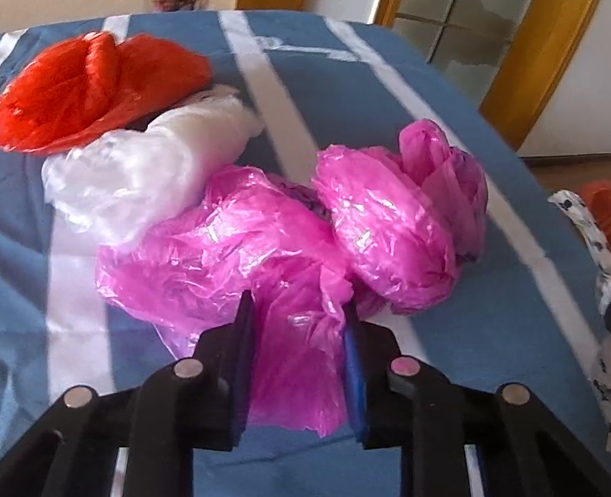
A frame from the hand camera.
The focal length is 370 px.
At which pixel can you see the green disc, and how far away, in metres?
No green disc in view, so I can't say.
